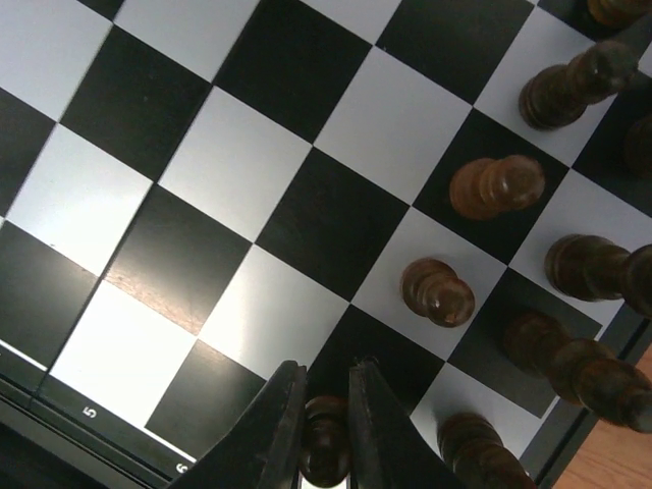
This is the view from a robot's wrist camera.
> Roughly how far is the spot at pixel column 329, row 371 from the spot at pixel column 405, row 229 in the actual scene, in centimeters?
About 4.5 cm apart.
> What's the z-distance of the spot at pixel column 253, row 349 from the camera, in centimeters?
Close to 11.3 cm.
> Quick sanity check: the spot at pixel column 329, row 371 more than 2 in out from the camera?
yes
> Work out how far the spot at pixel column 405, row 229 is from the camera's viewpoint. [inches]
Close to 4.3 in.
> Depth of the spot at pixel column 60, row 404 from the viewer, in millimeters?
About 116 mm from the camera.
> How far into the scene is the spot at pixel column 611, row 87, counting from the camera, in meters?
It's 0.082 m away.
